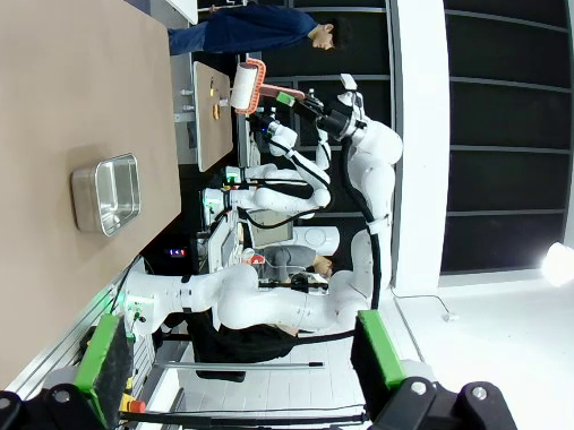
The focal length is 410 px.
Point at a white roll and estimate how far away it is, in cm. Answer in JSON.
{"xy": [245, 79], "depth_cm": 90.0}
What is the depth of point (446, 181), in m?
3.963
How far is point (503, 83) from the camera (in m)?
3.554
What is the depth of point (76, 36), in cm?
64.8
